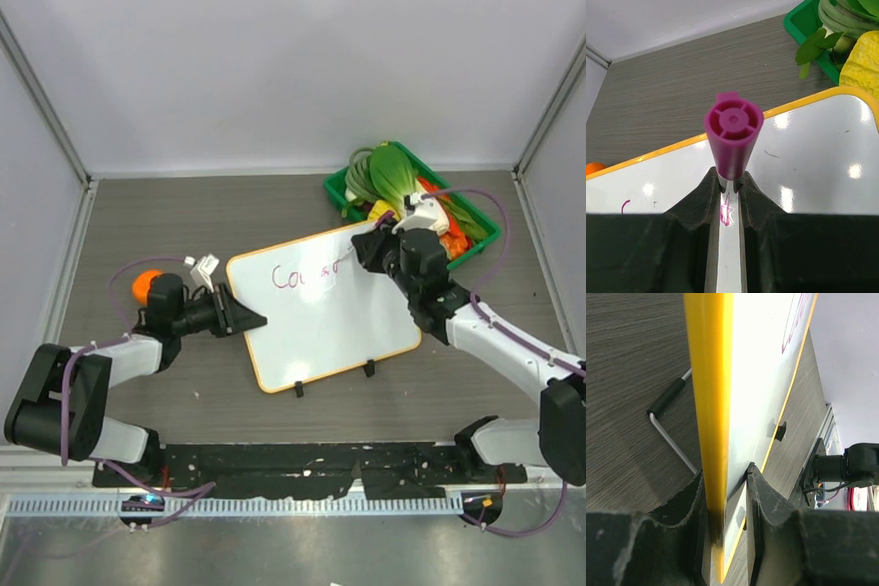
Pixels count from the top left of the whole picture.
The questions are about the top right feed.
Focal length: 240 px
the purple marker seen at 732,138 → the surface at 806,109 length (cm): 12.1
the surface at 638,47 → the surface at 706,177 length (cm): 69.9
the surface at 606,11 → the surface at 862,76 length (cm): 62.8
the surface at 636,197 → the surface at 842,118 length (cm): 20.6
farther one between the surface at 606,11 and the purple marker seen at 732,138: surface at 606,11
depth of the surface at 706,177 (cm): 12.5
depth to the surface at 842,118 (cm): 16.1
